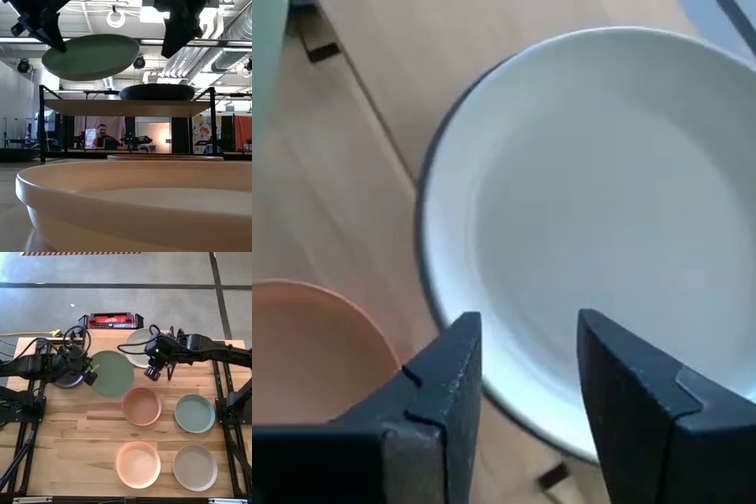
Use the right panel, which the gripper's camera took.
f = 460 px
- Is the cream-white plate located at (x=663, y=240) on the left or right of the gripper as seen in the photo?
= right
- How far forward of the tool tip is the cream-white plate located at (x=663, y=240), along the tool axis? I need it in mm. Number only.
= 109
